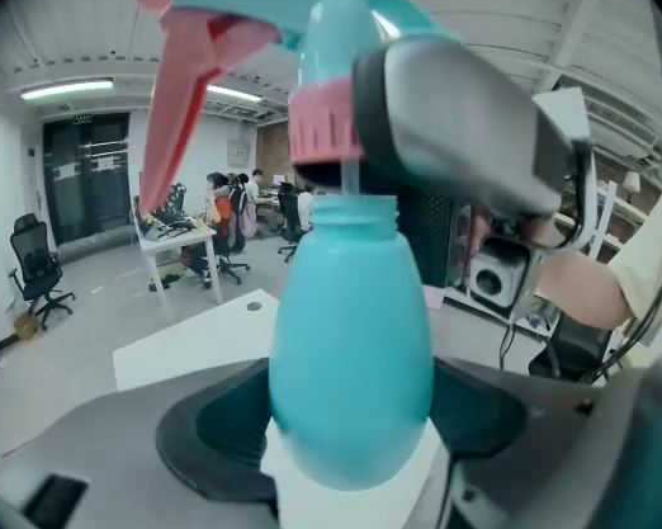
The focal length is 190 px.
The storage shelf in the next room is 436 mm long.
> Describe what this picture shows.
Grippers hold a teal bottle and its pink-collared spray top over a white table, with people and desks in an office behind.
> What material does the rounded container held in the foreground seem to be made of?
Smooth plastic
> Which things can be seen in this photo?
There is a spray bottle, gripper parts, a small camera, white tables, office chairs, ceiling lights and a few people.
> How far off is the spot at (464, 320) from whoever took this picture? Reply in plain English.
Roughly 2.0 metres from the viewpoint.
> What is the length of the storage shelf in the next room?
436 mm
